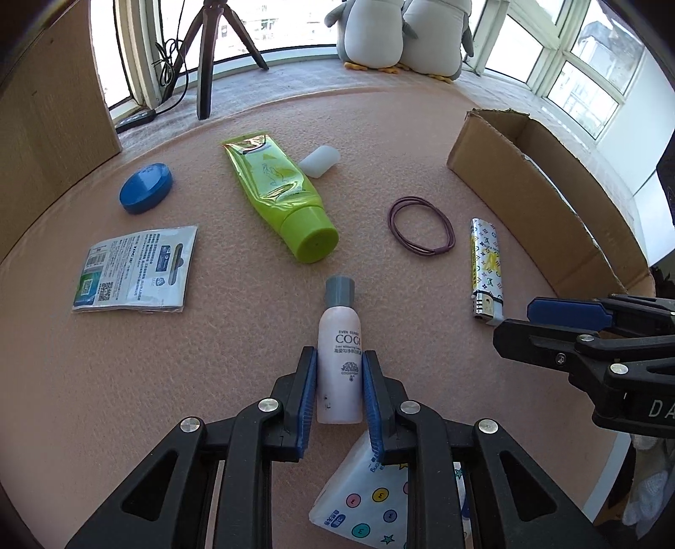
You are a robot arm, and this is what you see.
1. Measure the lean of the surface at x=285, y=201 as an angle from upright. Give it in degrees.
73
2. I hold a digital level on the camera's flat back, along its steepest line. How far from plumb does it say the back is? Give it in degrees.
61
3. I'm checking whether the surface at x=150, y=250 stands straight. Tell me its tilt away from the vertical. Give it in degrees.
84
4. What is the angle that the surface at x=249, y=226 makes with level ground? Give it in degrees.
0
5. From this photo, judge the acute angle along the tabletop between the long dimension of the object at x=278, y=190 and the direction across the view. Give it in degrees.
60
